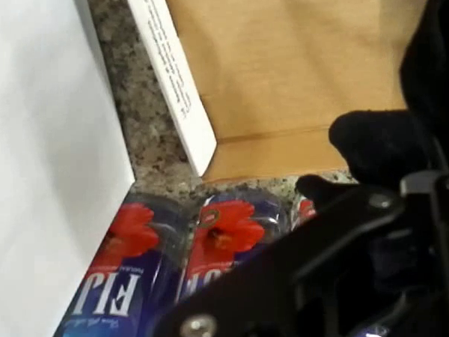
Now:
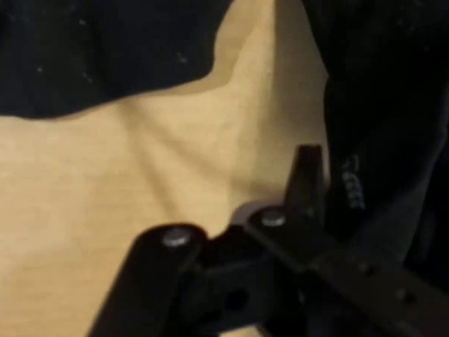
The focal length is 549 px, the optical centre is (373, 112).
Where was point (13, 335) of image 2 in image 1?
[250, 69]
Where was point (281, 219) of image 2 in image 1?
on the gripper
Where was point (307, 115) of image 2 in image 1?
out of view
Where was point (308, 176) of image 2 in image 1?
on the gripper
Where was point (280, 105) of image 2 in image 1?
out of view
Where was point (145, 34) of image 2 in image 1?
out of view
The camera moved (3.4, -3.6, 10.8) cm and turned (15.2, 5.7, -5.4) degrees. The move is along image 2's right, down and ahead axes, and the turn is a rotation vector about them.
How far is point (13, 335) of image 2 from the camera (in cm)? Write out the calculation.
Same point in image 1: (250, 69)
Lens distortion: small
With the camera's turn undone = (250, 69) rotated by (-15.2, -5.7, 5.4) degrees = (187, 202)
Disparity in x = 187 - 13 = 174 px
Pixels from centre = 187 - 373 = -186 px
Depth = (focal length * move right - pixels from centre * move ahead) / disparity = (549 * 3.4 - (-186) * 10.8) / 174 = (1866.6 - (-2008.8)) / 174 = 3875.4 / 174 = 22.3 cm
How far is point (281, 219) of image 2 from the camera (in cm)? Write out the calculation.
Same point in image 1: it moves with the camera, so can't triangulate
Depth by eye ~ 11.5 cm
